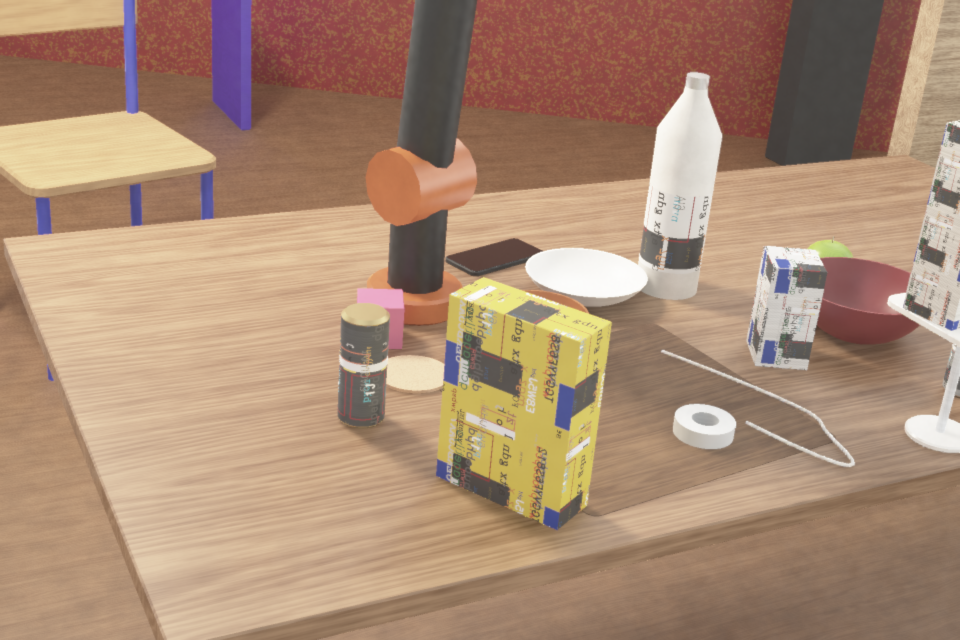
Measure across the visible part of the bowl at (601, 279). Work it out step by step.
True span ≈ 16.5 cm
Opposite edges: (526, 267), (643, 286)
Span in the image = √((643 - 526)² + (286 - 267)²) = 119 px
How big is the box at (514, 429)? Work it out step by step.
True span ≈ 22.1 cm
Opposite edges: (504, 506), (532, 294)
Span in the image = √((532 - 504)² + (506 - 294)²) = 214 px
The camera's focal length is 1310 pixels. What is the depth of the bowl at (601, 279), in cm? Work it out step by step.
Distance = focal length × true span / span in the image = 1310 × 16.5 / 119 = 181.6 cm
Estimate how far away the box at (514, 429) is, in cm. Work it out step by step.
Distance = focal length × true span / span in the image = 1310 × 22.1 / 214 = 135.3 cm
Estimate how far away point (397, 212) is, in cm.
165.8
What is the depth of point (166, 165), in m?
2.888
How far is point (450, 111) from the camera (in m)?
1.614
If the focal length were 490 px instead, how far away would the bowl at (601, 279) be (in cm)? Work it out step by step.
Distance = focal length × true span / span in the image = 490 × 16.5 / 119 = 67.9 cm
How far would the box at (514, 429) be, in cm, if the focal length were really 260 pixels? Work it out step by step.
Distance = focal length × true span / span in the image = 260 × 22.1 / 214 = 26.9 cm
